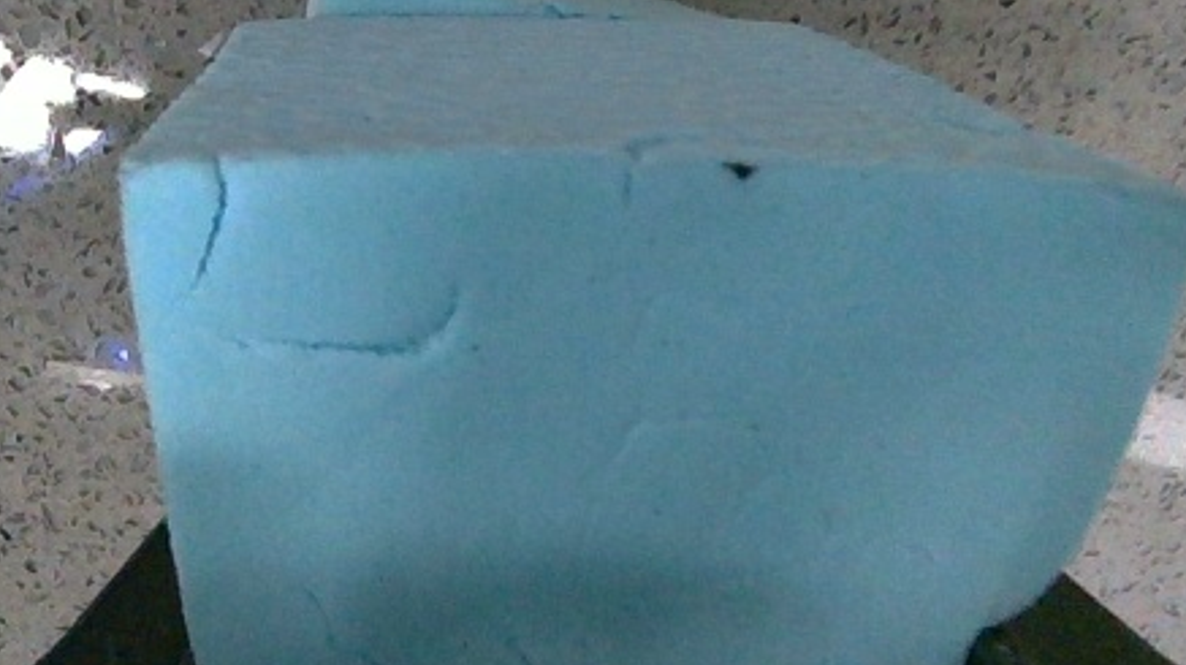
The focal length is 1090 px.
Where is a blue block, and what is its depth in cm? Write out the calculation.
Pixel: (633, 386)
Endpoints: (158, 435), (1130, 435)
Span in pixels = 1130 - 158 = 972 px
Physical span ~ 5.8 cm
Distance = focal length * physical span / span in pixels = 1090 * 5.8 / 972 = 6.5 cm
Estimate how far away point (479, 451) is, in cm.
6.2
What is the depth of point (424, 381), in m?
0.06
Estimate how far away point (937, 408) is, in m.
0.06
